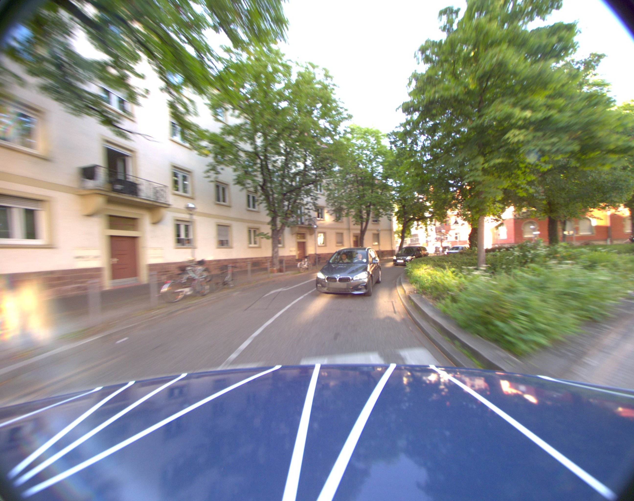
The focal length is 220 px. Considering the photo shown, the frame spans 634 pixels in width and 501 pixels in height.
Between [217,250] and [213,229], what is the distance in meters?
1.46

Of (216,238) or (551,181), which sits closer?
(551,181)

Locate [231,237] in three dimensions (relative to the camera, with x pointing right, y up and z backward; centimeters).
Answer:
(-638, 112, -1630)

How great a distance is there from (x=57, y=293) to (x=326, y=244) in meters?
21.1

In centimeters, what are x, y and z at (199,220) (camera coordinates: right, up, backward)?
(-742, 205, -1394)

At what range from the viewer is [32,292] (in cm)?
722

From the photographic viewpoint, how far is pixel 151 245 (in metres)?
11.2

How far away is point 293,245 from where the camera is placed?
22.3 meters

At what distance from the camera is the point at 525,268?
7470 millimetres

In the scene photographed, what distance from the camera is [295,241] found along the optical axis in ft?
74.2

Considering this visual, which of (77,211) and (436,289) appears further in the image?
(77,211)

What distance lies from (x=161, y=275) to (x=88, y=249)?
3214mm

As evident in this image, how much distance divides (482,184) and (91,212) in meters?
13.5

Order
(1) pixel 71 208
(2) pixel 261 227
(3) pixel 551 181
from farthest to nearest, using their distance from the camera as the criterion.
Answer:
(2) pixel 261 227 → (3) pixel 551 181 → (1) pixel 71 208

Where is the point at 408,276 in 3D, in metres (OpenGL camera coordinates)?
(3.61, -0.93, -8.88)

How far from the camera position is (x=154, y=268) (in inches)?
441

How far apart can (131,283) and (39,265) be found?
10.7 ft

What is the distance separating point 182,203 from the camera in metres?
12.9

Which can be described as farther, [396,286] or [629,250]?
[629,250]

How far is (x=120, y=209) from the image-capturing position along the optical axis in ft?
32.5

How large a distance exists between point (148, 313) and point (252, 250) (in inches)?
475

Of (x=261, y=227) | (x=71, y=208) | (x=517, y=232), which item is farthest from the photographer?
(x=517, y=232)

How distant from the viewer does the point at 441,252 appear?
3723 cm
